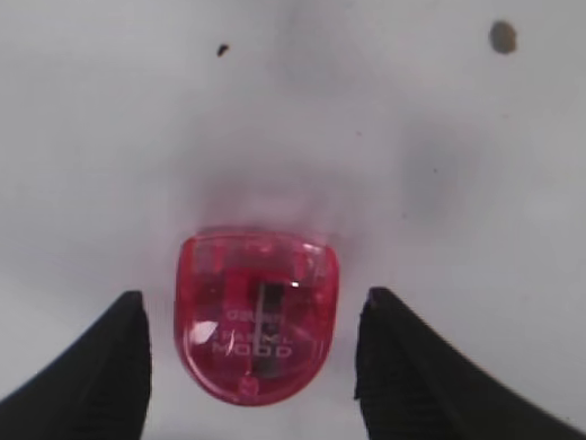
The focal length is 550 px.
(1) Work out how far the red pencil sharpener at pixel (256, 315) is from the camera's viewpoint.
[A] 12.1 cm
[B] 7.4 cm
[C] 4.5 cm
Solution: A
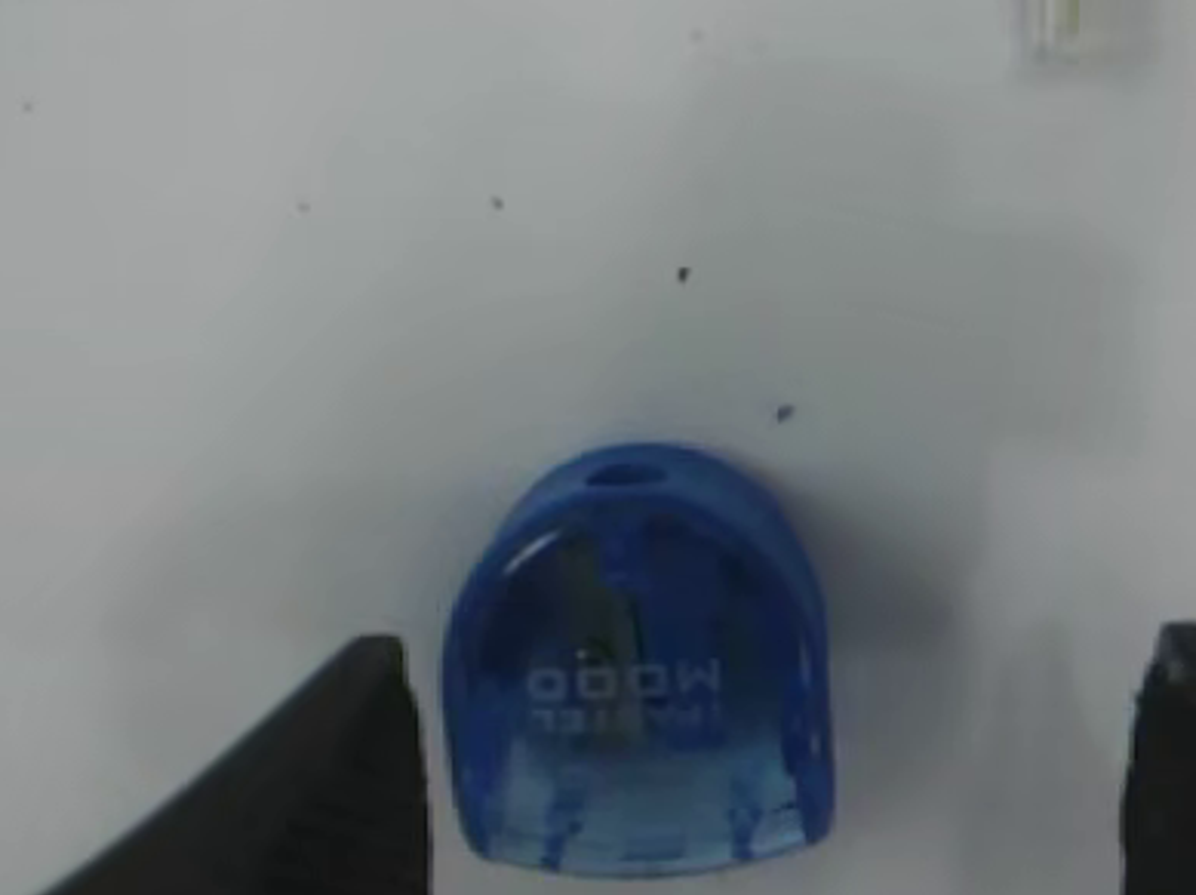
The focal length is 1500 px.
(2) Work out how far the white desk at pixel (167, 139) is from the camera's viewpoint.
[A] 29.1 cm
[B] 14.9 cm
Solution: B
